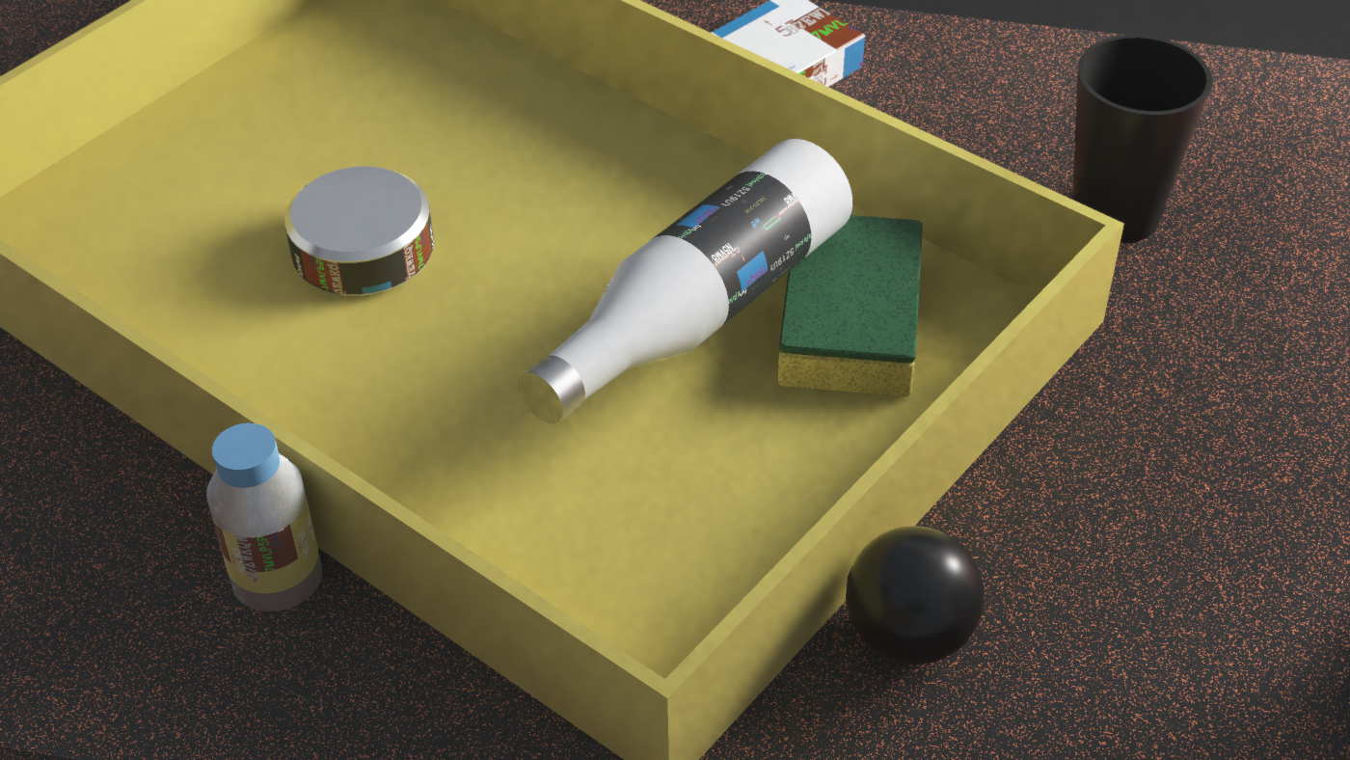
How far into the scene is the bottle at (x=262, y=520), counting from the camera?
roughly 90.9 centimetres

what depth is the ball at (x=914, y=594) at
roughly 88.7 centimetres

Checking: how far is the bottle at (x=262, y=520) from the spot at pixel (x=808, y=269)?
roughly 34.7 centimetres

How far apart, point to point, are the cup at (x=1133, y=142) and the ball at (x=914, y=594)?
roughly 33.9 centimetres

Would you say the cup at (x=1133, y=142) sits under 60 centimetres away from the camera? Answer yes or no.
no

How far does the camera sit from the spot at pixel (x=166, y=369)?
roughly 98.0 centimetres

